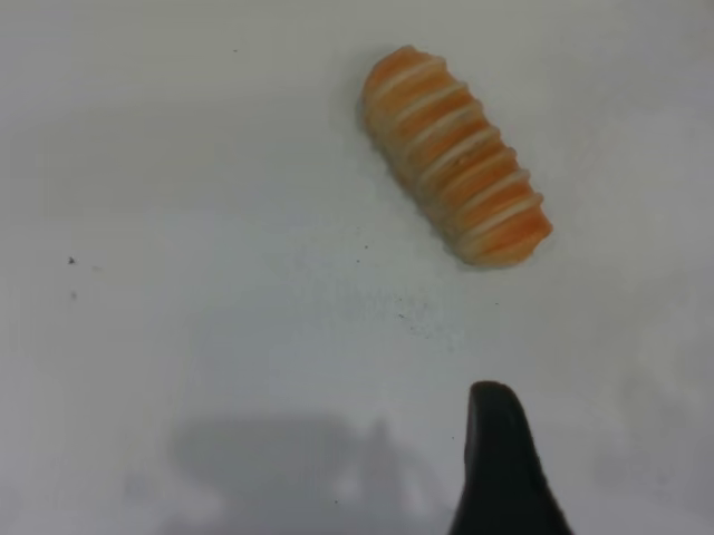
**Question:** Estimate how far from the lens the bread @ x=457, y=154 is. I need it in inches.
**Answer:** Approximately 15.3 inches

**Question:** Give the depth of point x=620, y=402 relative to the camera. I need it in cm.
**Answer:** Approximately 40.8 centimeters

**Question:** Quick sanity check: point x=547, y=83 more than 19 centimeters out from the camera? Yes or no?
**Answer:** Yes

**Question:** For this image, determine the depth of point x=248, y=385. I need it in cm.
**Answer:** Approximately 38.8 centimeters

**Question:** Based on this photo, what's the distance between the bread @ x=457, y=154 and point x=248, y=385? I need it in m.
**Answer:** Approximately 0.177 meters

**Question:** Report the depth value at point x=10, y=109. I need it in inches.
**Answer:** Approximately 16.1 inches

